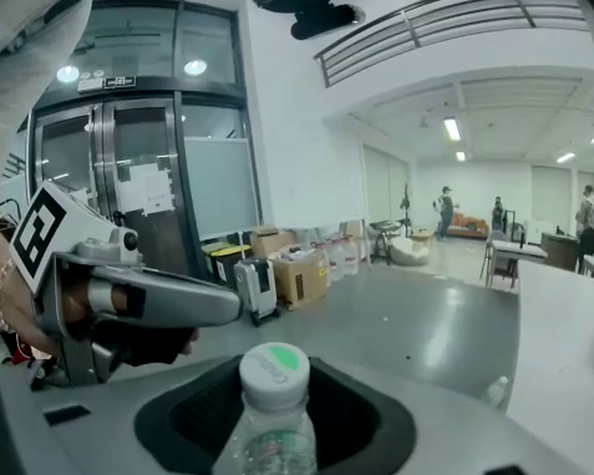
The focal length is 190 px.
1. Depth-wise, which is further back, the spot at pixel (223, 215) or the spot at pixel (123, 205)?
spot at pixel (223, 215)
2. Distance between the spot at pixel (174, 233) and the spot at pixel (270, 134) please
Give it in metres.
1.70
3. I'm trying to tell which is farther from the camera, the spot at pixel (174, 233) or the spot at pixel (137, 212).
spot at pixel (174, 233)
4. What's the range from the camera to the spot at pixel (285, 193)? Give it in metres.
2.50
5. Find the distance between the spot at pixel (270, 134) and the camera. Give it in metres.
2.29
